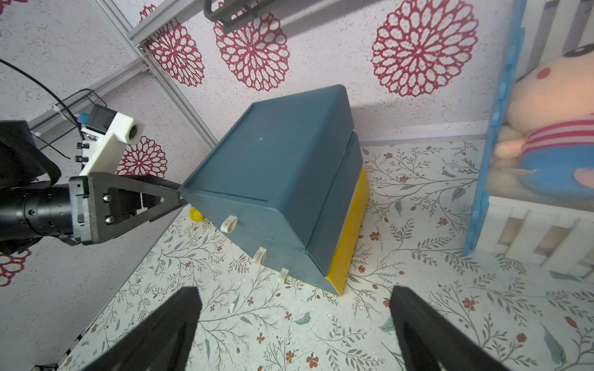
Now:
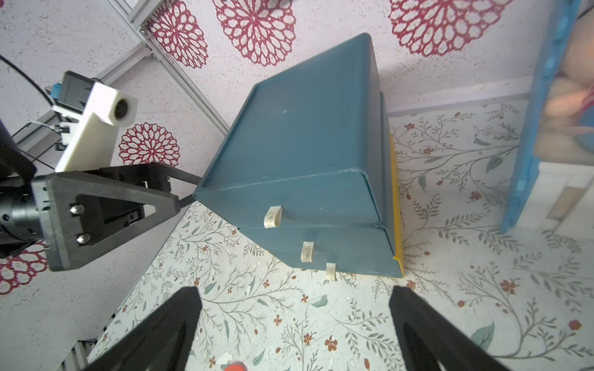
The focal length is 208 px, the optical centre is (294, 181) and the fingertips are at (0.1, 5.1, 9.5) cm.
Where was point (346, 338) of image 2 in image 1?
[327, 354]
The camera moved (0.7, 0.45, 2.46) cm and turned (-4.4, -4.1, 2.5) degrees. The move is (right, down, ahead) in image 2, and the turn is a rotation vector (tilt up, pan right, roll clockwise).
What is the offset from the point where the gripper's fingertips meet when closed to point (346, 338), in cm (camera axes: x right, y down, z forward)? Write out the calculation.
Same point in image 1: (327, 354)
Lens distortion: small
Without the rotation = (327, 354) rotated by (4.4, 4.1, -2.5) degrees = (347, 329)
Parallax in y = 329 - 338 = -9 px, too small to triangulate
Estimated depth ≈ 28.0 cm
Right of the camera ≈ 7.1 cm
Down from the camera ≈ 19.7 cm
From the fingertips = (right, down, depth) - fingertips = (7.1, 19.7, 28.0) - (0.1, 5.1, 9.5) = (7.0, 14.6, 18.5) cm
Between the fingers? no
